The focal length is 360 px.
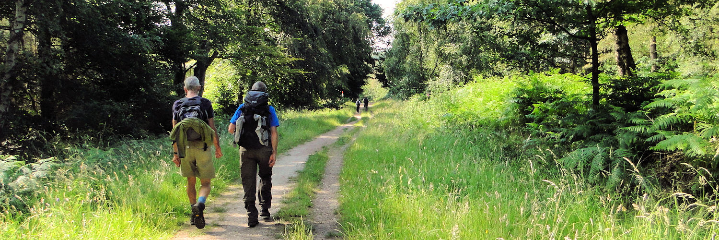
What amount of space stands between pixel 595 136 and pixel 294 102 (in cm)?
2076

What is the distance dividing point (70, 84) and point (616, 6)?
13517 mm

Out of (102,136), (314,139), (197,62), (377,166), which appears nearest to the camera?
(377,166)

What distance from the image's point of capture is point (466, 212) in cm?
347

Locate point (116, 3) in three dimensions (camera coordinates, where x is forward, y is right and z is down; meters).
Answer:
(10.04, -6.81, -3.25)

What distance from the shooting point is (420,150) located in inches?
288

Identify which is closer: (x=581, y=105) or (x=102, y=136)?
(x=581, y=105)

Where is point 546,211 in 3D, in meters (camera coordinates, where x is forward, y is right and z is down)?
(3.69, 1.93, 0.94)

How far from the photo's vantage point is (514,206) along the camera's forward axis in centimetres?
394

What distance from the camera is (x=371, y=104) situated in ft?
168

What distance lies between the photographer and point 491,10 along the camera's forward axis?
20.7 feet

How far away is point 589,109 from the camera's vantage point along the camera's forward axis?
22.5 feet

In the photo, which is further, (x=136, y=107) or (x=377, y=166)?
(x=136, y=107)

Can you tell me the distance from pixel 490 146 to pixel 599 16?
123 inches

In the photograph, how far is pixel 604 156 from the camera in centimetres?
528

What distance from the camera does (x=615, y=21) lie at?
6840mm

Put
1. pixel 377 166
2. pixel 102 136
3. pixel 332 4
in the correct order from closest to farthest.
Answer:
pixel 377 166 → pixel 102 136 → pixel 332 4

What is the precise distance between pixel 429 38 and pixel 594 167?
22003 mm

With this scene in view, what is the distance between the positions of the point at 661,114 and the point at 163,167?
8.35 metres

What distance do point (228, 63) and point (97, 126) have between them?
9580 mm

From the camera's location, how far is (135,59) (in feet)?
38.1

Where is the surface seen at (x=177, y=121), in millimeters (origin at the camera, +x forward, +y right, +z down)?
(4289, -2181, 20)

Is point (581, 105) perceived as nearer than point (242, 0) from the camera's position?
Yes
